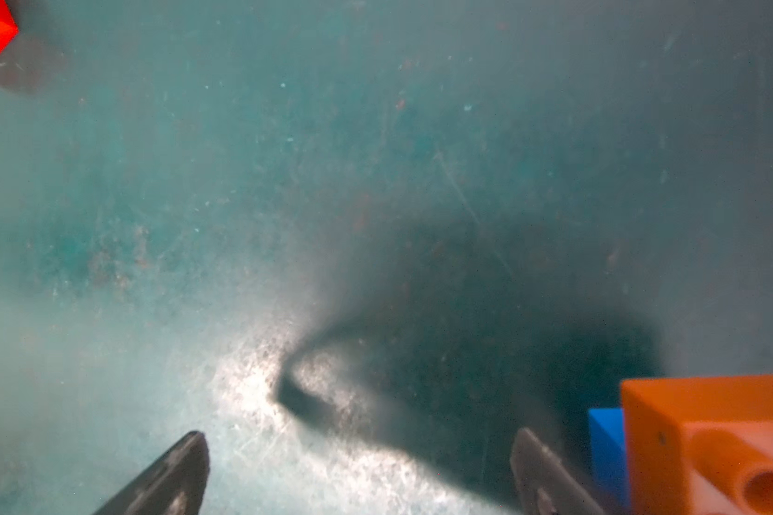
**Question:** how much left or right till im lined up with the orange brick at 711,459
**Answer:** right: 0.062 m

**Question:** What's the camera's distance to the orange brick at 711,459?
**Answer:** 0.054 m

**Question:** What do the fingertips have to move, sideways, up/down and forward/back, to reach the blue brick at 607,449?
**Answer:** right: 0.067 m, up: 0.013 m, back: 0.008 m

